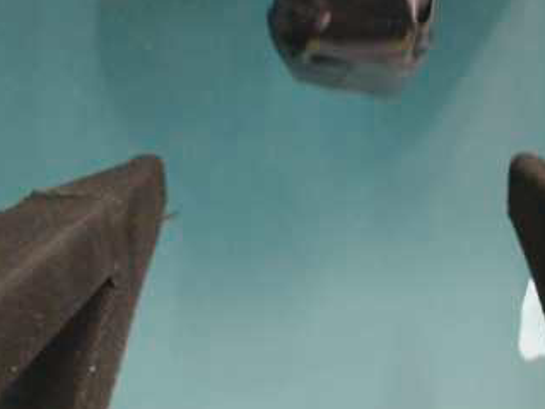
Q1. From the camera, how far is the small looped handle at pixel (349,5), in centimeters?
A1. 14.1cm

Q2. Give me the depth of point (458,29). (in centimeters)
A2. 20.5cm

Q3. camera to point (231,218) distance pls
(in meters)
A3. 0.209m

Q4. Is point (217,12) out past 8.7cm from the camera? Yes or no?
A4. yes

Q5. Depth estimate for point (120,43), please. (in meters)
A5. 0.212m

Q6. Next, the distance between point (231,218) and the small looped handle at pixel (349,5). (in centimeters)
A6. 7.6cm

